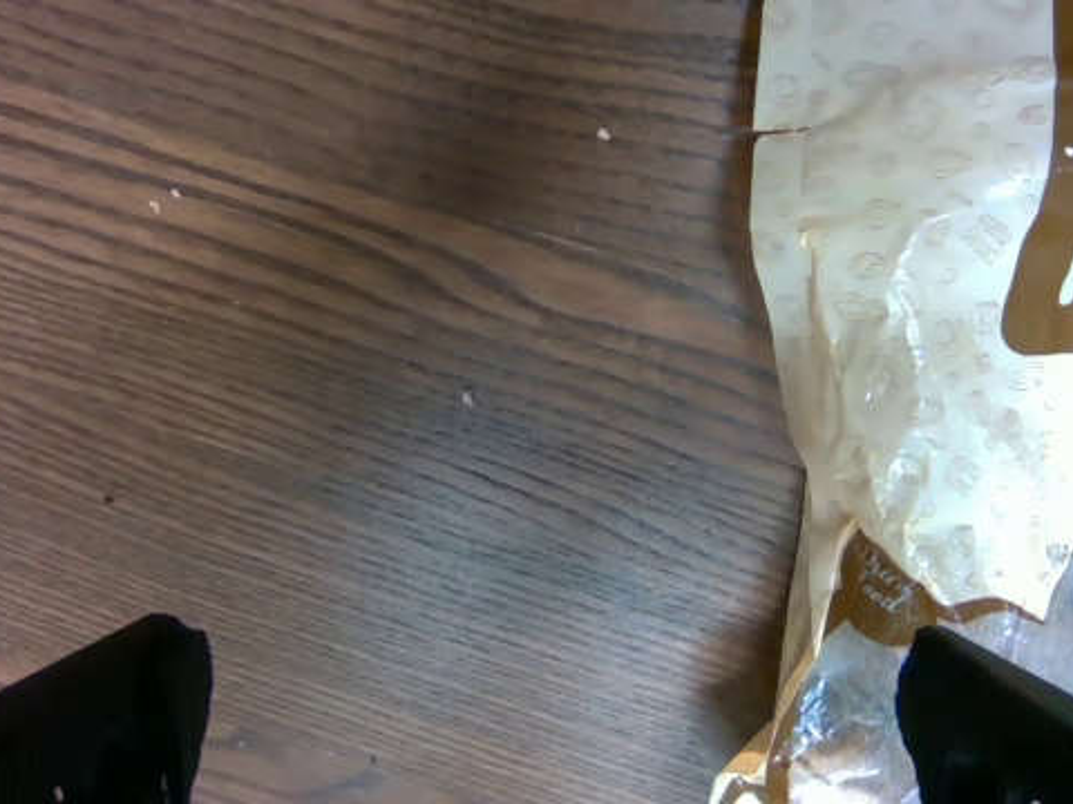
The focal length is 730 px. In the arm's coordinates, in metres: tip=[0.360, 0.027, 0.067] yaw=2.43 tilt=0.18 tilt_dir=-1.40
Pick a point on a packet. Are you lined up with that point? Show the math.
Packet: at (1007, 213)
Spot straight below the gripper: (585, 442)
Gap right in the image ~ 0.067 m
Gap up in the image ~ 0.054 m
Image right, in the arm's axes = (cos(yaw), sin(yaw)) = (cos(2.43), sin(2.43)) = (-0.757, 0.653)
Image up, in the arm's axes = (-sin(yaw), cos(yaw)) = (-0.653, -0.757)
Move = gap right * image right + gap up * image up = 0.067 * (-0.757, 0.653) + 0.054 * (-0.653, -0.757) = (-0.086, 0.003) m
Goal = tip + move = (0.360, 0.027) + (-0.086, 0.003) = (0.274, 0.030) m
Length of the move = sqrt((-0.086)**2 + 0.003**2) = 0.086 m
Lined up (within 0.02 m)? 0.086 >= 0.02, so no
